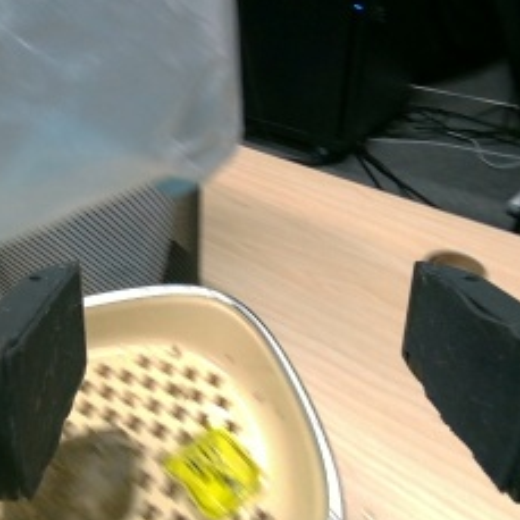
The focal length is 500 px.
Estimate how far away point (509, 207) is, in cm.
158.3
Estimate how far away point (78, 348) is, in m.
0.094
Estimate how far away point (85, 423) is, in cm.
20.3
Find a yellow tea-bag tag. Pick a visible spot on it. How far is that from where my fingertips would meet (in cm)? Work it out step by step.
Where the fingertips would meet: pixel (240, 287), depth ≈ 11.2 cm
Yellow tea-bag tag: pixel (214, 468), depth ≈ 18.4 cm
Ahead = object depth - fingertip depth = 18.4 - 11.2 = 7.2 cm
Right of the fingertips ≈ -0.4 cm
Down from the fingertips ≈ 7.2 cm
Straight-line distance = √(ahead² + right² + down²) = √(7.2² + (-0.4)² + 7.2²) = 10.2 cm
